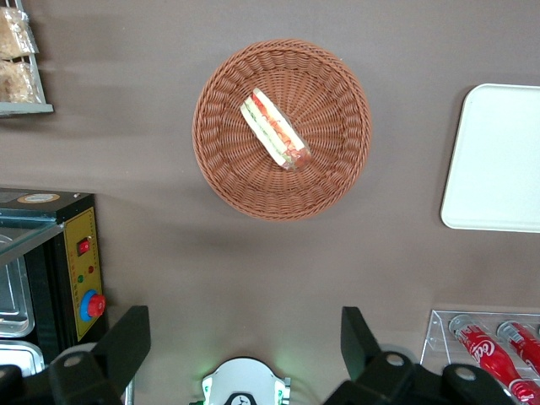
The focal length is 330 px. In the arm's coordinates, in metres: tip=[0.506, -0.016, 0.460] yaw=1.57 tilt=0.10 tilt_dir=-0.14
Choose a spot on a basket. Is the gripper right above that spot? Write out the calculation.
Basket: pixel (228, 177)
Where the gripper would land: (267, 171)
Error right in the picture ≈ -0.070 m
Error up in the picture ≈ -0.009 m
Picture right, in the arm's axes = (cos(yaw), sin(yaw)) = (cos(1.57), sin(1.57)) = (0.001, 1.000)
Picture up, in the arm's axes = (-sin(yaw), cos(yaw)) = (-1.000, 0.001)
Move = error right × picture right + error up × picture up = -0.070 × (0.001, 1.000) + (-0.009) × (-1.000, 0.001) = (0.009, -0.070) m
Goal = tip + move = (0.506, -0.016) + (0.009, -0.070) = (0.515, -0.086) m
Length of the move = √(0.009² + (-0.070)²) = 0.071 m
Lined up (within 0.02 m)? 0.071 ≥ 0.02, so no
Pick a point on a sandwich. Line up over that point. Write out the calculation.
Sandwich: pixel (275, 129)
Where the gripper would land: (267, 171)
Error right in the picture ≈ 0.015 m
Error up in the picture ≈ 0.077 m
Picture right, in the arm's axes = (cos(yaw), sin(yaw)) = (cos(1.57), sin(1.57)) = (0.001, 1.000)
Picture up, in the arm's axes = (-sin(yaw), cos(yaw)) = (-1.000, 0.001)
Move = error right × picture right + error up × picture up = 0.015 × (0.001, 1.000) + 0.077 × (-1.000, 0.001) = (-0.077, 0.015) m
Goal = tip + move = (0.506, -0.016) + (-0.077, 0.015) = (0.429, -0.001) m
Length of the move = √((-0.077)² + 0.015²) = 0.078 m
Lined up to begin with (within 0.02 m)? 0.078 ≥ 0.02, so no
